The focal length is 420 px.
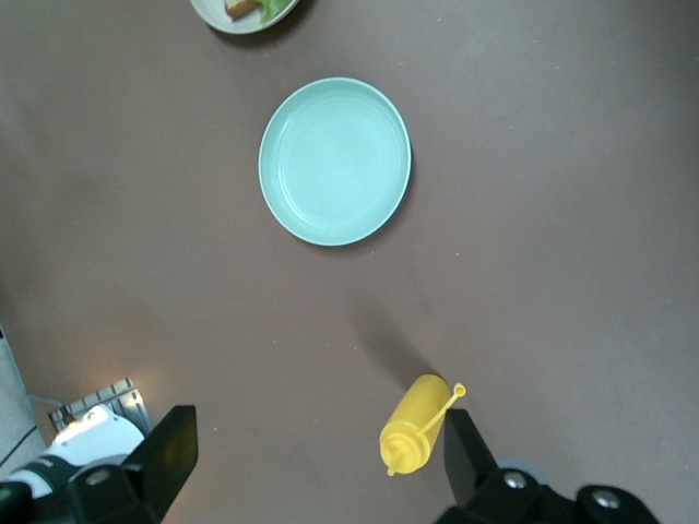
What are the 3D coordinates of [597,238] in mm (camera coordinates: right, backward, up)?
(255, -436, 26)

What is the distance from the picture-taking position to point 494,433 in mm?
491

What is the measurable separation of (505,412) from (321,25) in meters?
0.52

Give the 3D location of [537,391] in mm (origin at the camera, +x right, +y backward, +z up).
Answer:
(207, -470, -143)

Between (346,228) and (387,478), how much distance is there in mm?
327

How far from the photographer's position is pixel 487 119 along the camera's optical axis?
18.29 inches

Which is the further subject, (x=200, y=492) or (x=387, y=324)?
(x=200, y=492)

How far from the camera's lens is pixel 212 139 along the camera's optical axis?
59.5cm

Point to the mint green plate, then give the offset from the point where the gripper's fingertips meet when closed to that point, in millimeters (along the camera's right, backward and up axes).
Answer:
(335,161), offset (-10, -364, 188)

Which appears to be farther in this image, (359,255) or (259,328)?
(259,328)

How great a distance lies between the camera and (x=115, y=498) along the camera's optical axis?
98mm

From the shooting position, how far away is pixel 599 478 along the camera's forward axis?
0.46 m

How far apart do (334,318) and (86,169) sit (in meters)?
0.49

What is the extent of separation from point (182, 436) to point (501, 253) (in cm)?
40.7

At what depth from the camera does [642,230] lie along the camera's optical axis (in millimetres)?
421

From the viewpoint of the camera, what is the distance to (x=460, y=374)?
19.65 inches

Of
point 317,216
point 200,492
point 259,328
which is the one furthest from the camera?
point 200,492

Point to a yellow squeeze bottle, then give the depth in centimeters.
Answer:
(414, 438), 37.7 centimeters

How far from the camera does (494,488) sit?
10.1cm
